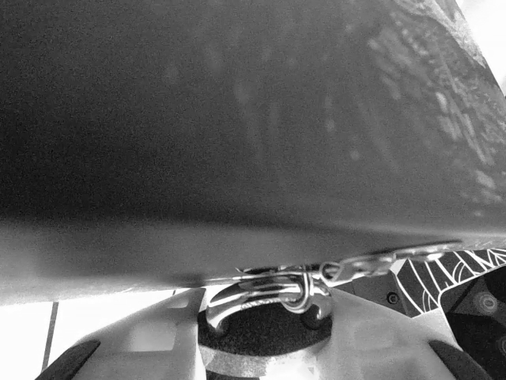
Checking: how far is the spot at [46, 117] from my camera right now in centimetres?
3.8cm

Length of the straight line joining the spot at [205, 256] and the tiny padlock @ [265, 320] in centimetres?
2.9cm

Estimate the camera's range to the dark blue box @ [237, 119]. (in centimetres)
4.9cm

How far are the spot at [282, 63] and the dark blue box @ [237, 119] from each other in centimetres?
1.6cm

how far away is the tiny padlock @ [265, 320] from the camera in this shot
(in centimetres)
7.6cm

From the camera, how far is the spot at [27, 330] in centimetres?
18.7cm

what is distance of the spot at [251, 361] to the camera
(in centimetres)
7.3cm

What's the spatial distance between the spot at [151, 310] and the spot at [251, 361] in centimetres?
2.7cm

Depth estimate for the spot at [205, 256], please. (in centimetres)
5.8cm

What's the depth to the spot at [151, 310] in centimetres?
7.7cm

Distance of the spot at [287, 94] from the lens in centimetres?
5.4cm

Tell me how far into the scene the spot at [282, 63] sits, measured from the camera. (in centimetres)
5.6cm

